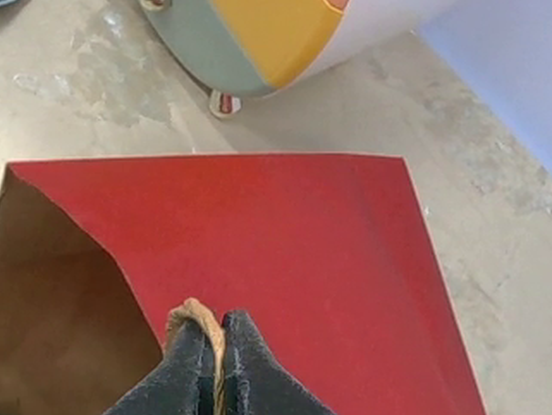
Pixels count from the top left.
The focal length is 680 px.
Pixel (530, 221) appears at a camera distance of 0.631 m.
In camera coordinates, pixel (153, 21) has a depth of 0.506 m.
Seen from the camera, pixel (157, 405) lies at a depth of 0.089 m.
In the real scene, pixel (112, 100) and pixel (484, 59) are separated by 0.355 m, point to point.
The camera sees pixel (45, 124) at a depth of 0.468 m.
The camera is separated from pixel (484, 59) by 0.653 m.
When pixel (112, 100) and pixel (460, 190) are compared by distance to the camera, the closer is pixel (112, 100).
